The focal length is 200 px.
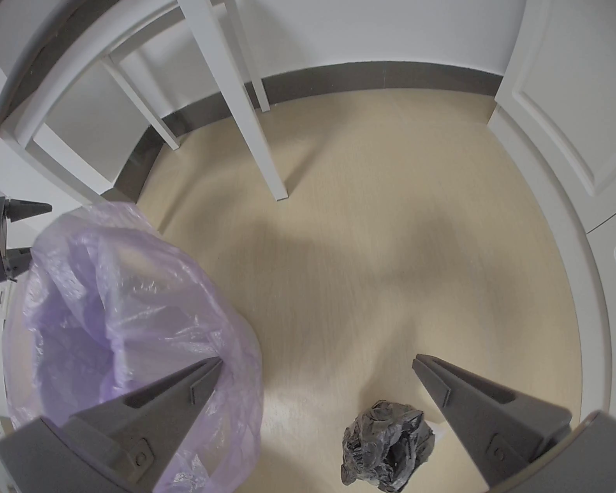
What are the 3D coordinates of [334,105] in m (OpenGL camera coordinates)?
(0.073, 0.406, -0.515)

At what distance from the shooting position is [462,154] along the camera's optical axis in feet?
1.23

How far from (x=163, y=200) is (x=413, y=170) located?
625mm

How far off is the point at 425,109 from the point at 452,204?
34.0 cm

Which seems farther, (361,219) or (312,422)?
(361,219)

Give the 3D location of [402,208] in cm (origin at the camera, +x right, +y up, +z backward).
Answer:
(17.1, 7.1, -34.5)

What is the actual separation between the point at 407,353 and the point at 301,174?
15.22 inches

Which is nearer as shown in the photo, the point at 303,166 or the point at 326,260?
the point at 326,260

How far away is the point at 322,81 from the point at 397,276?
0.59 meters

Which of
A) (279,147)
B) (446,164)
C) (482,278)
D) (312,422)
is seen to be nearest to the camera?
(312,422)

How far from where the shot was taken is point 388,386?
0.23m

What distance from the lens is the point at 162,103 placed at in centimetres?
49.5

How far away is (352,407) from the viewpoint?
229 millimetres

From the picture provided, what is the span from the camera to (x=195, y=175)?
494 mm

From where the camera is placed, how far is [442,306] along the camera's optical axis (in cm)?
26.4

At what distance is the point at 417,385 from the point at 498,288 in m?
0.21

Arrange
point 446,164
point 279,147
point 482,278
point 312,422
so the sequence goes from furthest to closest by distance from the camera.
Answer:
point 279,147, point 446,164, point 482,278, point 312,422

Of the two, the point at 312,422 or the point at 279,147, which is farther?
the point at 279,147

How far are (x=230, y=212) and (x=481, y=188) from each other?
53.7 cm

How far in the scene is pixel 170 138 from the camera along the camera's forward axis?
1.781ft

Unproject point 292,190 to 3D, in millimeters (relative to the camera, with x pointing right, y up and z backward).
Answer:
(-32, 113, -405)

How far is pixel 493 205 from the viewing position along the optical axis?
0.31 m

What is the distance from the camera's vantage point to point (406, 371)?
9.38 inches
